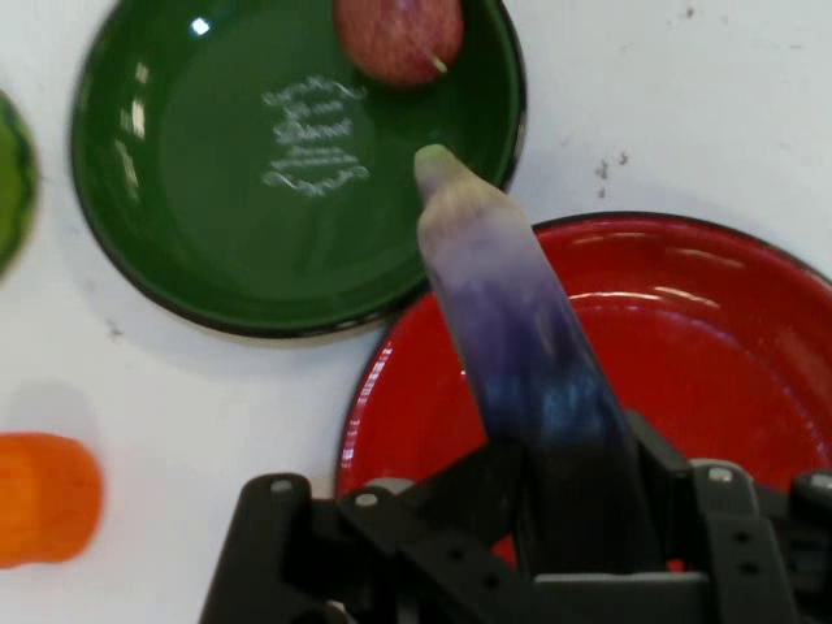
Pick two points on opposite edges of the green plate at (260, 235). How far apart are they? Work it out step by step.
Actual size ≈ 21.4 cm
Opposite edges: (72, 169), (514, 169)
Size in the image = 514 - 72 = 442 px
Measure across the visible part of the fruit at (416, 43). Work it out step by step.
Actual size ≈ 5.6 cm
Opposite edges: (342, 43), (460, 43)
Size in the image = 460 - 342 = 118 px
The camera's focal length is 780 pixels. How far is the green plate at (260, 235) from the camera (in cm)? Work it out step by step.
Distance from the camera = focal length · actual size / size in the image = 780 · 21.4 / 442 = 37.8 cm
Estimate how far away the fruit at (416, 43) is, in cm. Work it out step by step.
Distance from the camera = focal length · actual size / size in the image = 780 · 5.6 / 118 = 37.0 cm
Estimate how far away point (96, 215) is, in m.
0.382
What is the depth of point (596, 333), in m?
0.363
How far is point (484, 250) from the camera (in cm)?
18.8
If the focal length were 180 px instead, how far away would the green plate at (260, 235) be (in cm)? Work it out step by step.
Distance from the camera = focal length · actual size / size in the image = 180 · 21.4 / 442 = 8.7 cm
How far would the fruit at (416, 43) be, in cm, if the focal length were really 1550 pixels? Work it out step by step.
Distance from the camera = focal length · actual size / size in the image = 1550 · 5.6 / 118 = 73.6 cm
